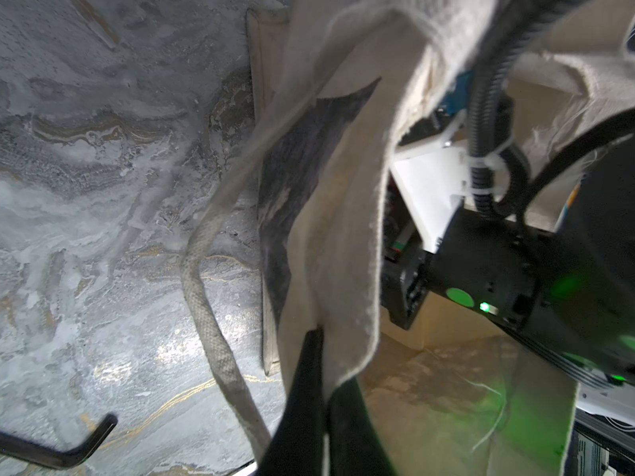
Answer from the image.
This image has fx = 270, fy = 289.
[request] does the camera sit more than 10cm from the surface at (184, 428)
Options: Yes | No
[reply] Yes
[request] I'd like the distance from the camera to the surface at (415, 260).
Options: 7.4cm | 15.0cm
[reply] 15.0cm
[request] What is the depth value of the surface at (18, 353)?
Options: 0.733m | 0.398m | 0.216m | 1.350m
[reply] 0.216m
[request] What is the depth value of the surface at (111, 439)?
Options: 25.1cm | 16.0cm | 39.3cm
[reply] 25.1cm
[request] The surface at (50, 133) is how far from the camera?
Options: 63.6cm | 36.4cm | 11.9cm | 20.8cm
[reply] 20.8cm
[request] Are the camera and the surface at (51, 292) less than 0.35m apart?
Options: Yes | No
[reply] Yes
